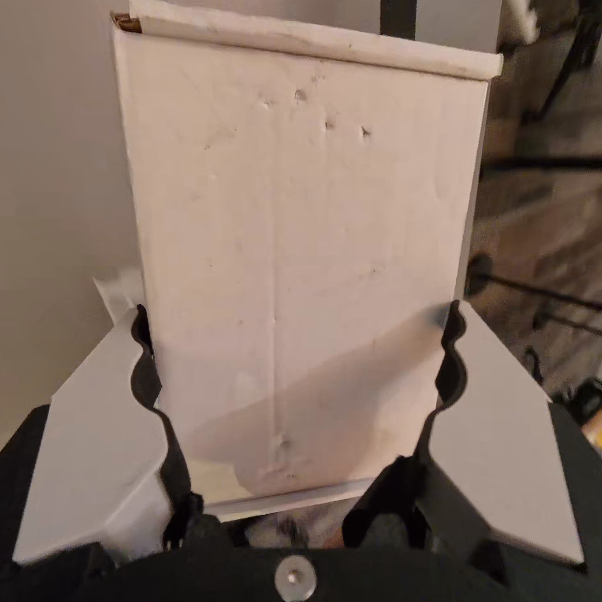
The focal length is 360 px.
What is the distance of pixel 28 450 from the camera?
0.07 metres

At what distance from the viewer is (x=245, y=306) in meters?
0.11

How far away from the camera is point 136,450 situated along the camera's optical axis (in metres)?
0.07

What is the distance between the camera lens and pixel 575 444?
7.2 centimetres

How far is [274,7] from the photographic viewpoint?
0.981 ft

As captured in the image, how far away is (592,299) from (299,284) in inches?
159.56

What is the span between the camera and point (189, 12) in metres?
0.09

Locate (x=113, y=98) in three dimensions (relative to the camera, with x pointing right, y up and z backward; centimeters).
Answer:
(-12.8, 13.5, -25.5)

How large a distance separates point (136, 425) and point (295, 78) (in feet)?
0.31

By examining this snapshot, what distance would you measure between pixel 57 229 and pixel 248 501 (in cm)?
23.4

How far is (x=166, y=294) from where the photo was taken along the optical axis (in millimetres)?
104

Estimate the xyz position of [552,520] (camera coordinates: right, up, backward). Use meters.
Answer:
(0.043, -0.038, -0.058)

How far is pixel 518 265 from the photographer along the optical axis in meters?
2.24

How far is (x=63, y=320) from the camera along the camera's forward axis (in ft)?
0.89

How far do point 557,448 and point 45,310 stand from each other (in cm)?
31.1

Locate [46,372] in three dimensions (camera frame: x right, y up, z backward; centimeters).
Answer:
(-20.2, -5.9, -27.5)
